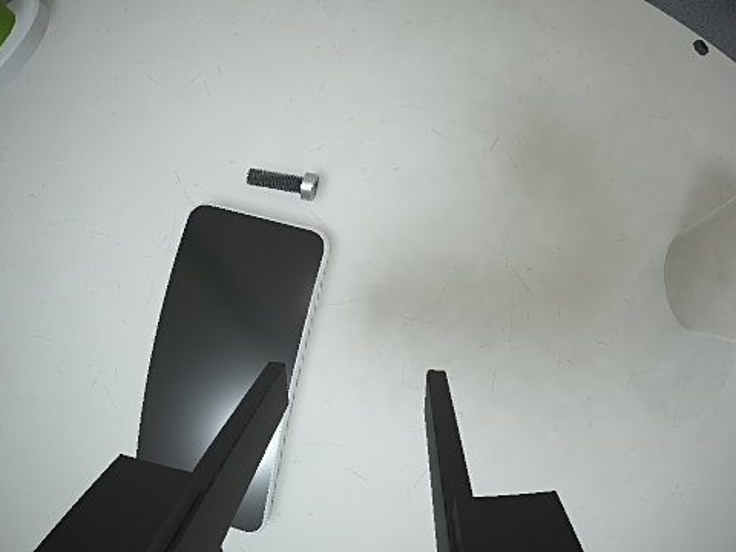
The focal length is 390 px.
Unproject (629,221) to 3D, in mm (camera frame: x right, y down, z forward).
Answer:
(142, -30, 180)

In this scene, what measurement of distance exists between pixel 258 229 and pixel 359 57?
0.349 feet

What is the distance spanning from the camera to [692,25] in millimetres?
1283

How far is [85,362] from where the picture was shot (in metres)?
0.160

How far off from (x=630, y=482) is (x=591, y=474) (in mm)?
31

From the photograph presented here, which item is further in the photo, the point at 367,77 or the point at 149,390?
the point at 367,77

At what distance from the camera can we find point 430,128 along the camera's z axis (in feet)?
0.598

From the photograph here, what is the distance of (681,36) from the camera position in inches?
8.18

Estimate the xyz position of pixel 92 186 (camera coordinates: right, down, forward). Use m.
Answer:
(-0.148, -0.047, 0.172)

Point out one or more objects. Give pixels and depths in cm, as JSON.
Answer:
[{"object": "cup", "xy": [735, 275], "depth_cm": 11.7}, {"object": "bolt", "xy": [285, 183], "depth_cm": 16.6}, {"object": "phone", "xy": [227, 336], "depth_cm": 15.7}]

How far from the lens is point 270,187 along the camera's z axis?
6.67 inches

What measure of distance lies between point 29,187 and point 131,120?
0.079m

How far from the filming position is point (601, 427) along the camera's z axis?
0.541 ft

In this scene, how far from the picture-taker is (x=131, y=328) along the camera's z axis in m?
0.164

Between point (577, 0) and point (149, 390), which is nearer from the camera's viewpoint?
point (149, 390)

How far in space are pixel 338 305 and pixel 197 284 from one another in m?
0.062

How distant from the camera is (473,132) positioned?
0.600 feet
